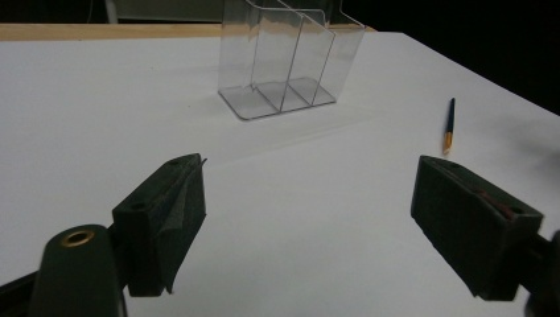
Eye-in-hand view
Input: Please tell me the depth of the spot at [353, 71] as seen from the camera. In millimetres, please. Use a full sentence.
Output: Along the camera's viewing axis, the spot at [353, 71] is 409 millimetres out.
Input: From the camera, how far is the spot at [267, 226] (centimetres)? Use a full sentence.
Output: In camera coordinates, the spot at [267, 226] has a depth of 18.7 centimetres.
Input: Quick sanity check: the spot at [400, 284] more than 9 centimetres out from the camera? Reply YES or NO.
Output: YES
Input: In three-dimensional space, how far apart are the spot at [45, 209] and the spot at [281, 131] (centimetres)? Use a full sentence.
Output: The distance from the spot at [45, 209] to the spot at [281, 131] is 18.1 centimetres.
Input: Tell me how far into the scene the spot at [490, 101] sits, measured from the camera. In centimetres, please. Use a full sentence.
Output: The estimated depth of the spot at [490, 101] from the camera is 44.2 centimetres.
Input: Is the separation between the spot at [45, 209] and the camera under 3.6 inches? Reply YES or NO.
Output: NO
